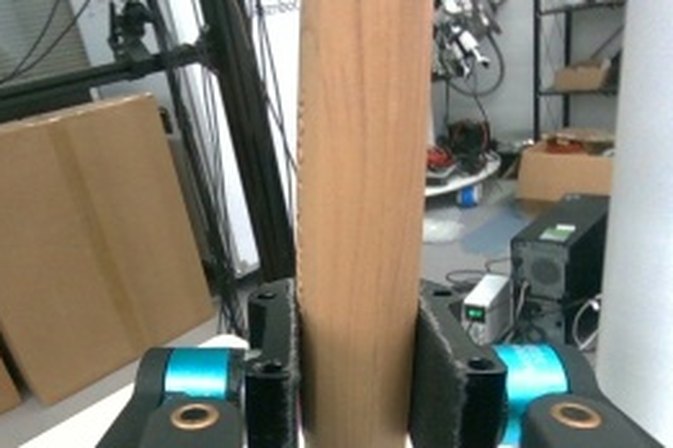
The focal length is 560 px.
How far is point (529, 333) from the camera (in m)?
1.658
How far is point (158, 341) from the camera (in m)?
2.268
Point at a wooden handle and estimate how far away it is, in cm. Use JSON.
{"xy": [364, 37], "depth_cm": 7.7}
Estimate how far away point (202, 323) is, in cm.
239.6
